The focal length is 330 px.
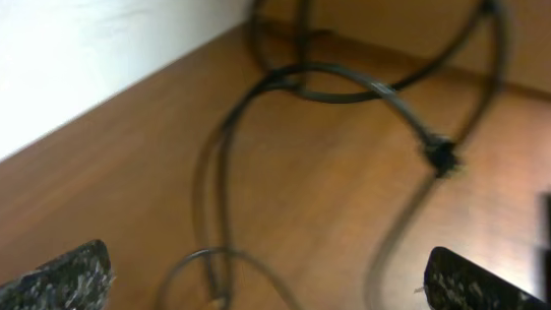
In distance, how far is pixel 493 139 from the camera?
1.947 feet

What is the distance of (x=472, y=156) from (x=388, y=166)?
15.6 cm

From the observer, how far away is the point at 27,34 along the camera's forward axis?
46.2 cm

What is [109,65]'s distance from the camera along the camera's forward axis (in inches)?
23.65

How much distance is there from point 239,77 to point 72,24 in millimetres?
313

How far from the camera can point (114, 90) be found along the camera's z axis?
63.2 centimetres

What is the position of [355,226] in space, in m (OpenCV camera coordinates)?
(0.107, 0.095, 0.445)

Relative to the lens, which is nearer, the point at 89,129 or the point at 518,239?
the point at 518,239

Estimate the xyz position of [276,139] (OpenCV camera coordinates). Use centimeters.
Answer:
(0.1, -2.6, 56.4)

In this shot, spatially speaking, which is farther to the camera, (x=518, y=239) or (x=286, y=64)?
(x=286, y=64)

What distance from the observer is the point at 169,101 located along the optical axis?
0.631 metres

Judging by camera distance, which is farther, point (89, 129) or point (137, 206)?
point (89, 129)

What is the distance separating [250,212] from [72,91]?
38.0cm

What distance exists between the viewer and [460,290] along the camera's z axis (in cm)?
8.2

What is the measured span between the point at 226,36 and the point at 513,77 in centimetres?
69.1

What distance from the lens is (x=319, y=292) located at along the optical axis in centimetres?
37.9

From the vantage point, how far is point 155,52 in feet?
2.242

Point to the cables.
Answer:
[442,155]
